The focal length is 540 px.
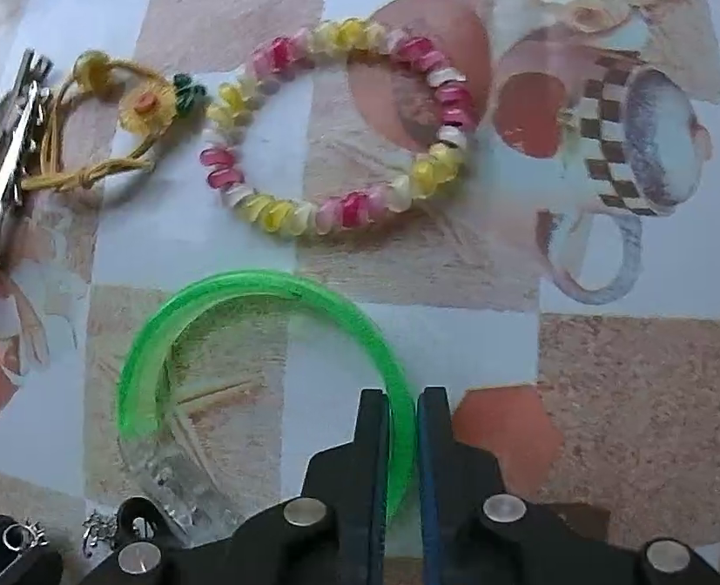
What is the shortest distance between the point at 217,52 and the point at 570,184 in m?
0.113

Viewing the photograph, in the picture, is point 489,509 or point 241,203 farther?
point 241,203

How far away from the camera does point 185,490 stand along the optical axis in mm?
137

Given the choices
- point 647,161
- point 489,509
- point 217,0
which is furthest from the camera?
point 217,0

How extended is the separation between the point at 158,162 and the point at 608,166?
0.130 meters

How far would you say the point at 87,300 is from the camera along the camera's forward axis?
148 millimetres

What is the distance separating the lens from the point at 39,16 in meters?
0.164

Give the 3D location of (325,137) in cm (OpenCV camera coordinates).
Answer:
(-1.0, -4.3, 14.4)

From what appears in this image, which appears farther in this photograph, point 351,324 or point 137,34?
point 137,34

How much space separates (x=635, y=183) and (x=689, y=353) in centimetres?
5.0

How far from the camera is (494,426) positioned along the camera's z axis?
131 millimetres

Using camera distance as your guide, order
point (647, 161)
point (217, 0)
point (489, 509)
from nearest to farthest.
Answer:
point (489, 509) < point (647, 161) < point (217, 0)

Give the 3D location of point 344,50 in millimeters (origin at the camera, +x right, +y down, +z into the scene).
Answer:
(-5, -70, 144)

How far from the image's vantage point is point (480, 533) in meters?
0.072

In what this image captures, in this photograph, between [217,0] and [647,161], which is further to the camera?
[217,0]

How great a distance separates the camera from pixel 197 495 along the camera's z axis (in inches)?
5.37

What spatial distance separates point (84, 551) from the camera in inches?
5.53

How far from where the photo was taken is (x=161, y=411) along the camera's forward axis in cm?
14.1

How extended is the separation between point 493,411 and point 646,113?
0.314 feet

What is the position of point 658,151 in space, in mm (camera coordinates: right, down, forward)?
(85, -40, 132)

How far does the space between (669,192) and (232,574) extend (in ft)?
0.459

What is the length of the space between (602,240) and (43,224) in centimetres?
17.0

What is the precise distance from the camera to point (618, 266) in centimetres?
13.1
